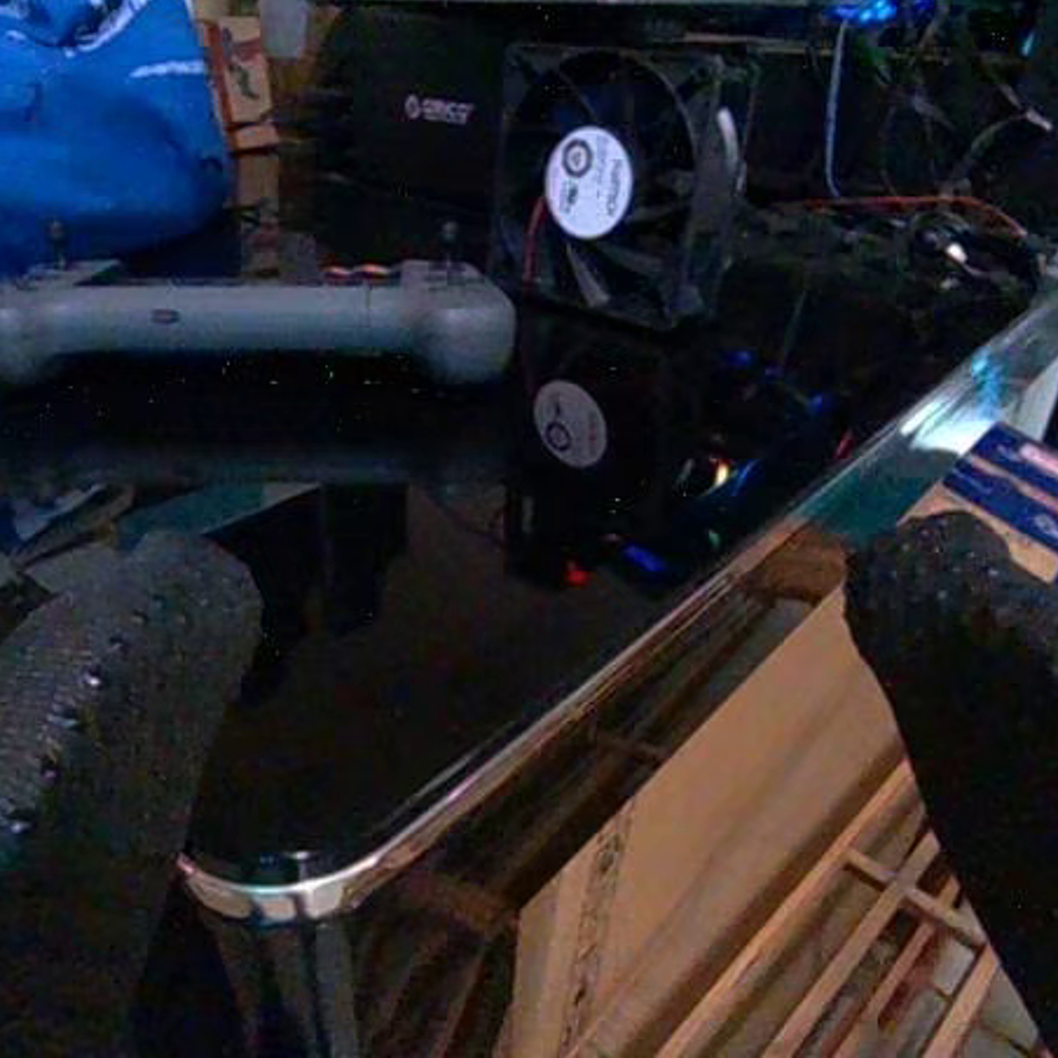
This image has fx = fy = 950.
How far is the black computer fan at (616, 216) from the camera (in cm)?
40.6
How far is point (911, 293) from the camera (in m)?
0.478
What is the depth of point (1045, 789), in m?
0.071
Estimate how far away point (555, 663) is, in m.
0.226
